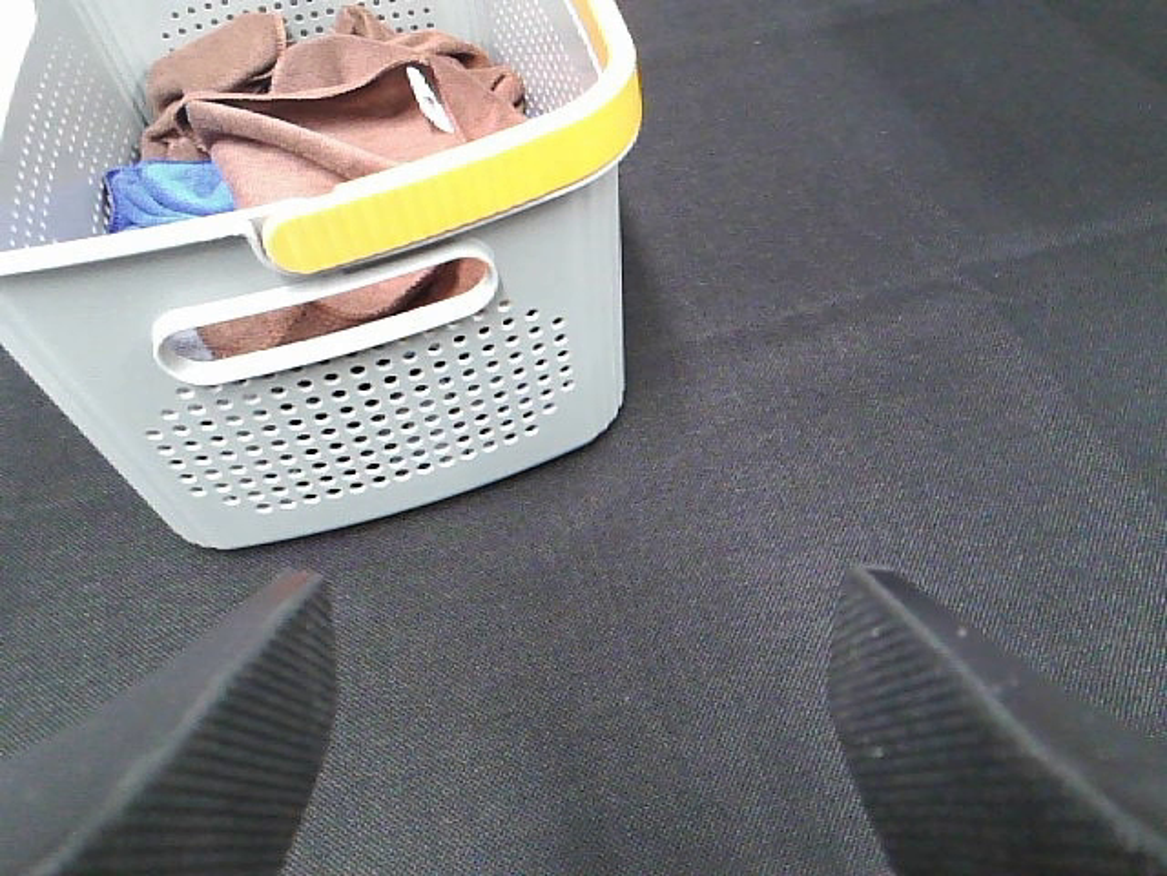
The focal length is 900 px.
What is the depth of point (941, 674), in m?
0.09
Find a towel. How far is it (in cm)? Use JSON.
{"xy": [347, 112], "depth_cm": 51.4}
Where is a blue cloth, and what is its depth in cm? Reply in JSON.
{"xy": [159, 188], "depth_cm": 48.3}
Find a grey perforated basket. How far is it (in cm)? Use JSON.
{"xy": [392, 409], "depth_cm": 37.2}
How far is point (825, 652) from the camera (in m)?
0.37
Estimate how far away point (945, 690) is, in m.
0.09
